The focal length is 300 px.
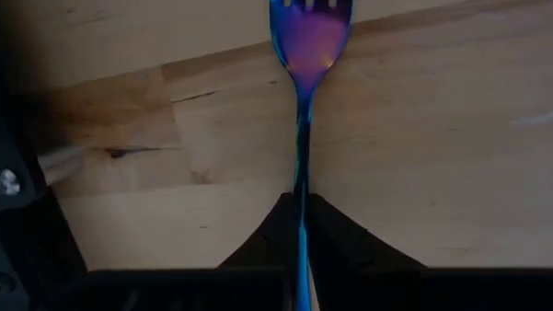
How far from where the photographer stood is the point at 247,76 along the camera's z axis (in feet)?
0.332

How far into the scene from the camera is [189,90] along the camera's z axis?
4.19 inches

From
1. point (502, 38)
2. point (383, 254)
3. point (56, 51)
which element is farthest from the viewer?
point (56, 51)

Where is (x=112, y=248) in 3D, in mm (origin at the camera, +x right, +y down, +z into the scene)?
(-78, 44, 139)

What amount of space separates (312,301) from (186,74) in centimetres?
10.3

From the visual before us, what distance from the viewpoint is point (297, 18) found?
0.090 meters

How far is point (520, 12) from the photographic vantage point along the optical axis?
0.083 meters

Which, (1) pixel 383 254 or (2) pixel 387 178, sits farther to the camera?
(2) pixel 387 178

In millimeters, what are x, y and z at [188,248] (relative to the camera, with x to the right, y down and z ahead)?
(-39, 41, 131)

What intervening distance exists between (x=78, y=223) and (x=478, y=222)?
0.167 m

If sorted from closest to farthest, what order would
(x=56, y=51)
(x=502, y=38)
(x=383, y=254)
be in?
(x=383, y=254) < (x=502, y=38) < (x=56, y=51)

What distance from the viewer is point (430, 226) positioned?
0.355ft

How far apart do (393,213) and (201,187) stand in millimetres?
74

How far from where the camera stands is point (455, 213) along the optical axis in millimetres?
105

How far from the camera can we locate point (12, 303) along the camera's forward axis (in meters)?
0.130

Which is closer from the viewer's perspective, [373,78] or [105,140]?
[373,78]

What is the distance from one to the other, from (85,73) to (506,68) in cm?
14.2

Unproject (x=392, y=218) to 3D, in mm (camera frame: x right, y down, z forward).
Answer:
(43, 23, 110)

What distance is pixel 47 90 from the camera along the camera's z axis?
116 millimetres

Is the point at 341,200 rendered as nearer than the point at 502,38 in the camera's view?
No

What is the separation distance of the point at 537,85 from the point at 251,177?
0.095 meters

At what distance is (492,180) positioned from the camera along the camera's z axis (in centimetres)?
9.9

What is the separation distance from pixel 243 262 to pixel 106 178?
94 millimetres
